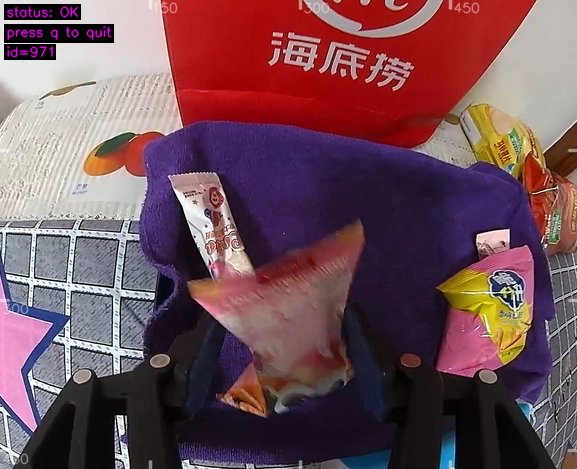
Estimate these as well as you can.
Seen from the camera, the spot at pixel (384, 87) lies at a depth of 166mm.
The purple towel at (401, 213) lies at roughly 210mm from the camera.
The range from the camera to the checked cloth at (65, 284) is 145mm.
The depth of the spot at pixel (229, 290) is 95mm.
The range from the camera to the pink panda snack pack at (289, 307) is 100mm.
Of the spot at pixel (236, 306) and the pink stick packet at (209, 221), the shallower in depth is the spot at pixel (236, 306).
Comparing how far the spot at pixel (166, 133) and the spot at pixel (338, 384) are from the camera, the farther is the spot at pixel (166, 133).
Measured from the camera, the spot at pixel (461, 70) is 141mm away.
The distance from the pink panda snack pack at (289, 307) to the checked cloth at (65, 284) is 164mm.
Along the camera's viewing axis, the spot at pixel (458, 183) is 212mm out.
